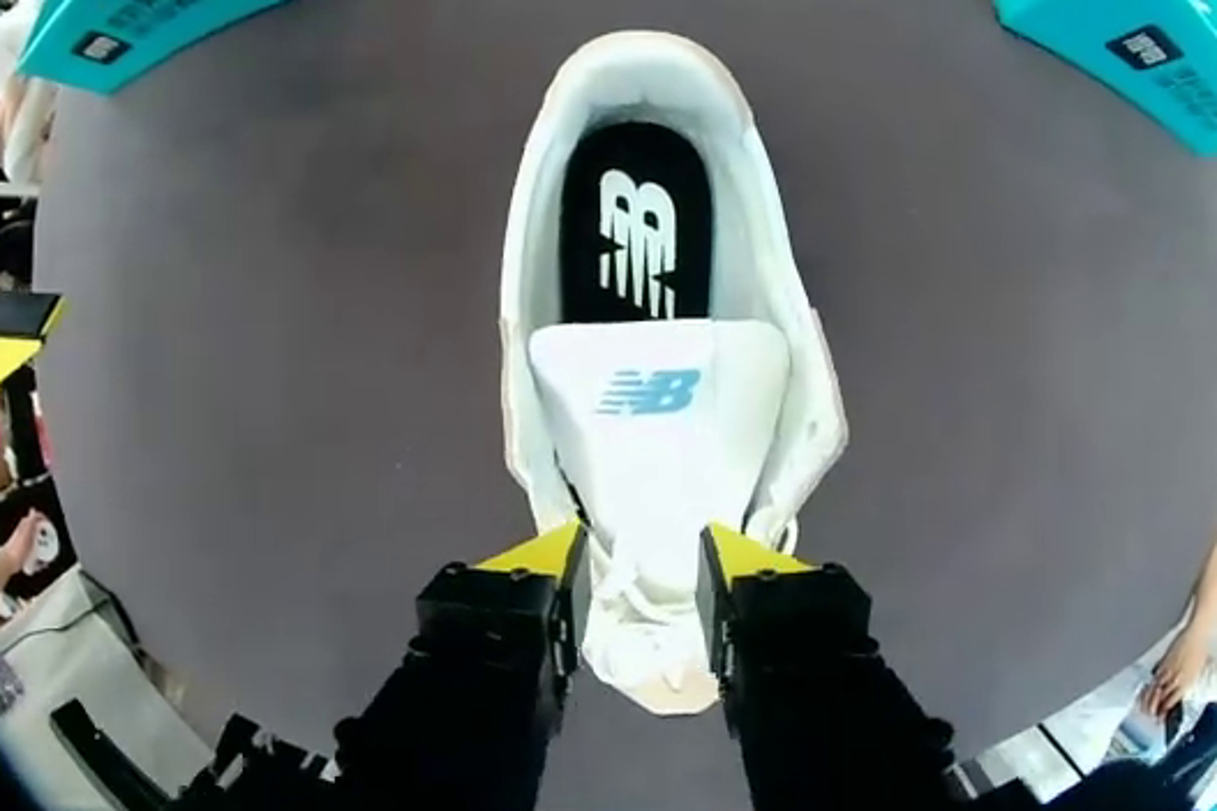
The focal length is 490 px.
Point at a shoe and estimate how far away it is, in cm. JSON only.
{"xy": [670, 384], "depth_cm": 12.2}
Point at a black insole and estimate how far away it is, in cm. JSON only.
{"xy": [636, 199], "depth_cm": 17.5}
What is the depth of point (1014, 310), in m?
0.230
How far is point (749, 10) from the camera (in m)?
0.209
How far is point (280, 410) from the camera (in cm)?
22.8
